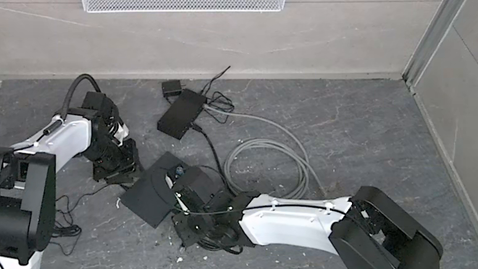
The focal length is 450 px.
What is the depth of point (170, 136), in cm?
111.4
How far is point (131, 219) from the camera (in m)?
0.969
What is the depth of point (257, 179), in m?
1.030
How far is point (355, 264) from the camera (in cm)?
51.4
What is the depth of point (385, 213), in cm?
53.5
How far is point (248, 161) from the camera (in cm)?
106.5
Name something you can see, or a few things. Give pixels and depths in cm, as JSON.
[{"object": "coiled grey ethernet cable", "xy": [303, 161], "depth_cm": 104.4}, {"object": "long black ethernet cable", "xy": [192, 124], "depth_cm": 112.2}, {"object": "black power adapter with cable", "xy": [171, 88], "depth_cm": 120.0}]
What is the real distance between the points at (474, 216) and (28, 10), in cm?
115.5
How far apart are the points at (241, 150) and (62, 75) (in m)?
0.551
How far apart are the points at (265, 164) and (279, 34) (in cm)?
35.0
